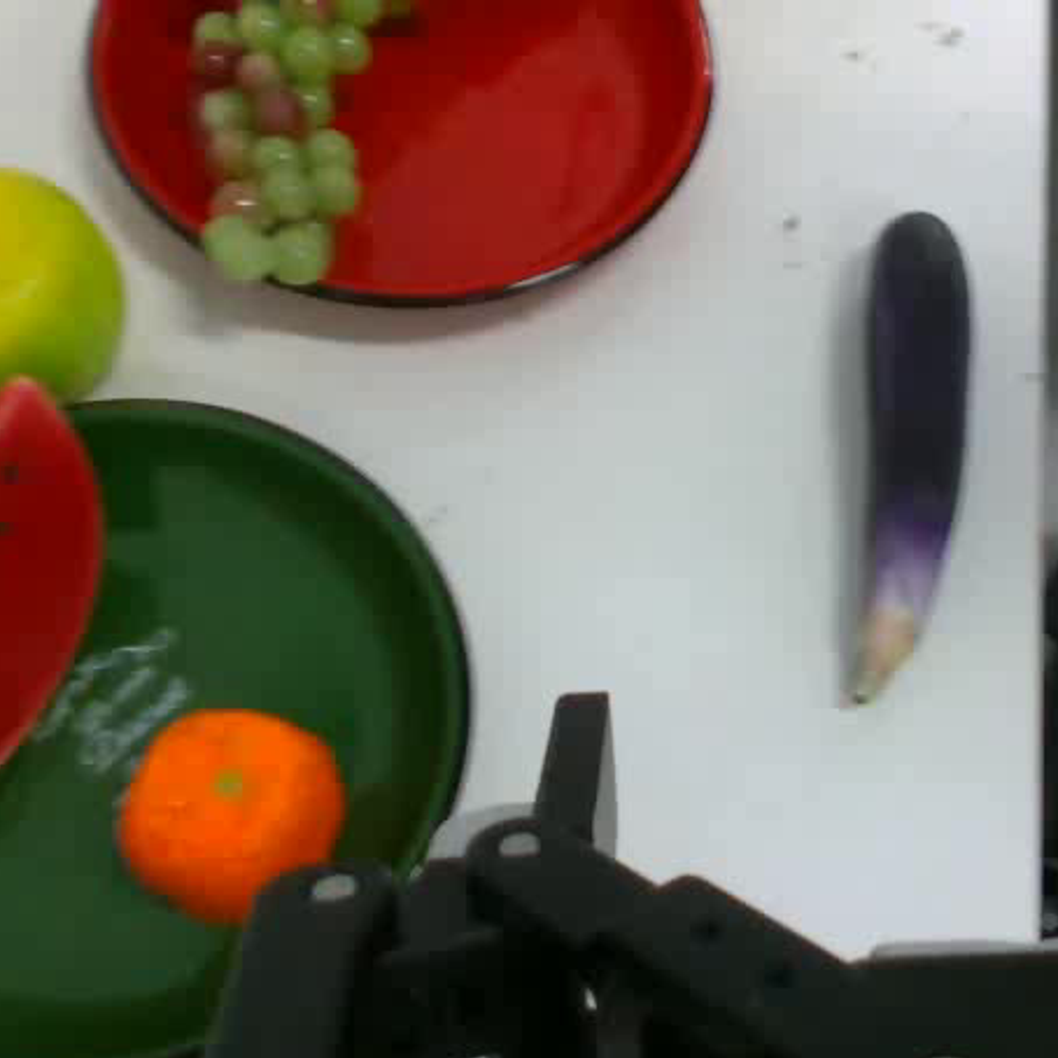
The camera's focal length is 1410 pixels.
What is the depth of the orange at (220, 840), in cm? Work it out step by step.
True span: about 6.1 cm
Opposite edges: (186, 909), (280, 721)
Apparent span = sqrt((280 - 186)^2 + (909 - 721)^2) = 210 px
Distance from the camera = focal length * true span / apparent span = 1410 * 6.1 / 210 = 41.0 cm
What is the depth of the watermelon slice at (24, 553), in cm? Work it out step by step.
True span: about 11.3 cm
Opposite edges: (24, 381), (24, 737)
Apparent span = 737 - 381 = 356 px
Distance from the camera = focal length * true span / apparent span = 1410 * 11.3 / 356 = 44.8 cm
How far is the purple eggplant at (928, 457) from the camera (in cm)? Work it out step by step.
True span: about 3.2 cm
Opposite edges: (872, 456), (961, 459)
Apparent span = sqrt((961 - 872)^2 + (459 - 456)^2) = 89 px
Distance from the camera = focal length * true span / apparent span = 1410 * 3.2 / 89 = 50.7 cm
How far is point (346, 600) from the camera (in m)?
0.481
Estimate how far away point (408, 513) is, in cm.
51.1
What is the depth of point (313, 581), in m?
0.483
